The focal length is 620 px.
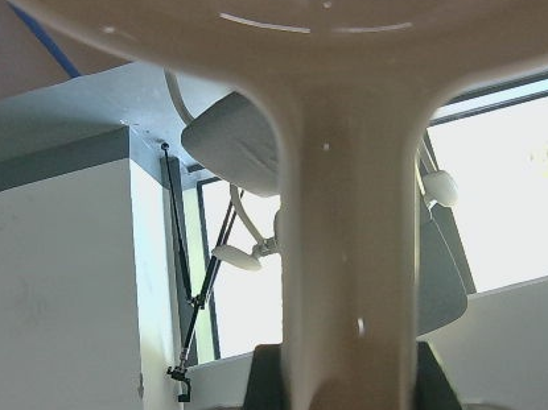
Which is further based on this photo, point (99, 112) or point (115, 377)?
point (99, 112)

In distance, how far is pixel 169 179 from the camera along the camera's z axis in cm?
216.2

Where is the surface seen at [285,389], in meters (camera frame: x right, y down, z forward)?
(0.003, 0.040, 0.133)

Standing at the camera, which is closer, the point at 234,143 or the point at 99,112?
the point at 234,143

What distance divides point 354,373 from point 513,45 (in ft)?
0.28

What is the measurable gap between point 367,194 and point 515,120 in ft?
7.22

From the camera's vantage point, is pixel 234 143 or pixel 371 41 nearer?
pixel 371 41

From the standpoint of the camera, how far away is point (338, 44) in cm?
15.6

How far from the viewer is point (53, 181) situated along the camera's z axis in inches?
77.80

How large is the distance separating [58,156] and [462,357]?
54.06 inches

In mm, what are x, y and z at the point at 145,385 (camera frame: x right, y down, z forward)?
(-344, 486, 1661)

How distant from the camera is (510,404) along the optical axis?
1.50 meters

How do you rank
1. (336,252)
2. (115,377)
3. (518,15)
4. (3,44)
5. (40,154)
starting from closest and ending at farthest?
(336,252) < (518,15) < (3,44) < (115,377) < (40,154)

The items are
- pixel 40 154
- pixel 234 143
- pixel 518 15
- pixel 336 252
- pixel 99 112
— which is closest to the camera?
pixel 336 252

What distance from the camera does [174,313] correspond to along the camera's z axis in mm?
1952

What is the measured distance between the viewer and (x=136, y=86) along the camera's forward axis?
1815 millimetres

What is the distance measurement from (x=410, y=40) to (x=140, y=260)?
1733 millimetres

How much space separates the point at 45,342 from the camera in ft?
5.76

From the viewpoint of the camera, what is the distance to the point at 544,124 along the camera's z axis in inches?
83.24

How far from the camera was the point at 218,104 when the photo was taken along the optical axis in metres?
1.31

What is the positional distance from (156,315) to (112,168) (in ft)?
1.58

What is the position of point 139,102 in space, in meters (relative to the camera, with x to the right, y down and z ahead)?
(-0.403, -0.309, 1.880)

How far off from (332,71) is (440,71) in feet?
0.08
